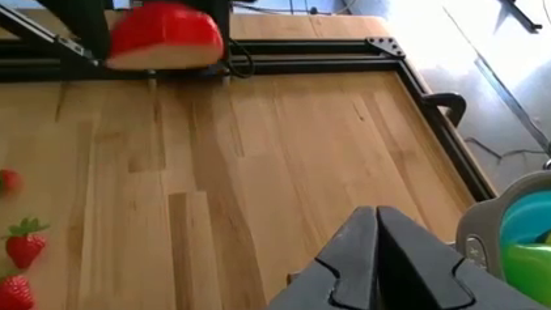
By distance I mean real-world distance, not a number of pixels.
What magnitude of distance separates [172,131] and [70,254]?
0.659 ft

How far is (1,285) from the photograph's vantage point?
0.419 metres

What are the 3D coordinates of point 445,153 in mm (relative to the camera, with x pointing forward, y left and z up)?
(628, -265, 2)

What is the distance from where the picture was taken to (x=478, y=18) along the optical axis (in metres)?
2.805

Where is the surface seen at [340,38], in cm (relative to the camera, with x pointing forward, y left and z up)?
(78.1, -12.4, 21.9)

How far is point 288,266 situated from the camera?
48.2 cm

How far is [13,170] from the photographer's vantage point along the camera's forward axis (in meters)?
0.521

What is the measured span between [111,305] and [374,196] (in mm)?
326

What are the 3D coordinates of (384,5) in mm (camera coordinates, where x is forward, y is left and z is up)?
(2727, -725, 997)

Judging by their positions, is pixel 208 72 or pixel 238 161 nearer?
pixel 238 161

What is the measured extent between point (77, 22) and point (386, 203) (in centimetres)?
43.7

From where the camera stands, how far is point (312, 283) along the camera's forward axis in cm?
6.5

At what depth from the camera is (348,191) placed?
56.2 centimetres

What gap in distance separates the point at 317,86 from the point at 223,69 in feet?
0.503

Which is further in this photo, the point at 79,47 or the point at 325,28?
the point at 325,28

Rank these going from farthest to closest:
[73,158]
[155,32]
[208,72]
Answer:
[208,72]
[73,158]
[155,32]

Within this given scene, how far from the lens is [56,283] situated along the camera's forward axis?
451mm

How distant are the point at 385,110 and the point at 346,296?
0.652 metres

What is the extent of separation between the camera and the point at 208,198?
0.535 m

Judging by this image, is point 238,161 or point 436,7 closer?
point 238,161

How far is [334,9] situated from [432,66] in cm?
70.2

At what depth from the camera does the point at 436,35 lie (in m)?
2.565

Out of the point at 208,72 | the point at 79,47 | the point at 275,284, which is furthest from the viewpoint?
the point at 208,72
